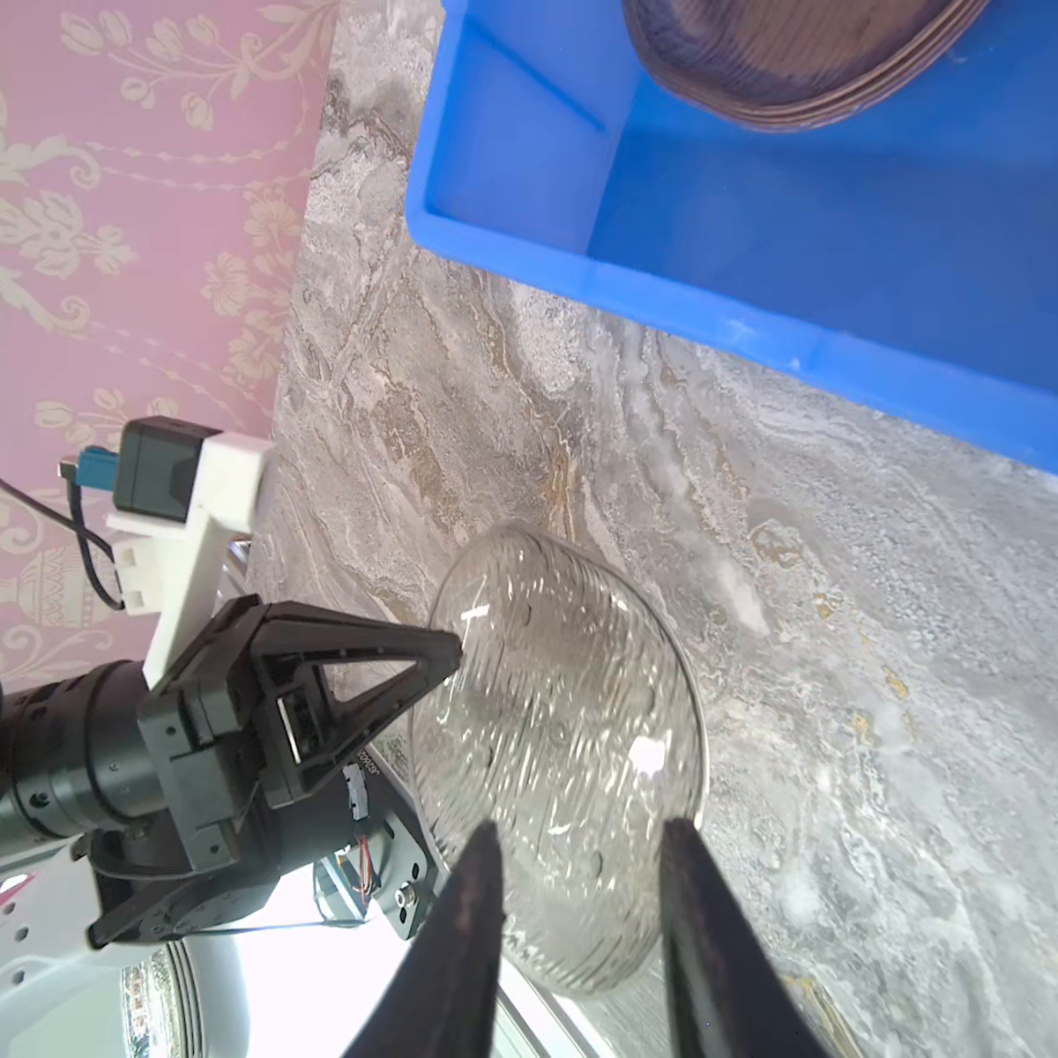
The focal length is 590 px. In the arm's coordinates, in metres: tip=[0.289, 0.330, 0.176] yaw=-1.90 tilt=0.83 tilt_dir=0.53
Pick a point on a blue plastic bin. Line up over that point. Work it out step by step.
Blue plastic bin: at (958, 255)
Going straight down, the gripper lands at: (857, 681)
Gap right in the picture ≈ 0.036 m
Gap up in the picture ≈ 0.137 m
Picture right, in the arm's axes = (cos(yaw), sin(yaw)) = (cos(-1.90), sin(-1.90)) = (-0.323, -0.946)
Picture up, in the arm's axes = (-sin(yaw), cos(yaw)) = (0.946, -0.323)
Move = gap right * picture right + gap up * picture up = 0.036 * (-0.323, -0.946) + 0.137 * (0.946, -0.323) = (0.118, -0.078) m
Goal = tip + move = (0.289, 0.330) + (0.118, -0.078) = (0.407, 0.252) m
Distance to move = sqrt(0.118^2 + (-0.078)^2) = 0.141 m
Lined up to begin with (within 0.02 m)? 0.141 >= 0.02, so no
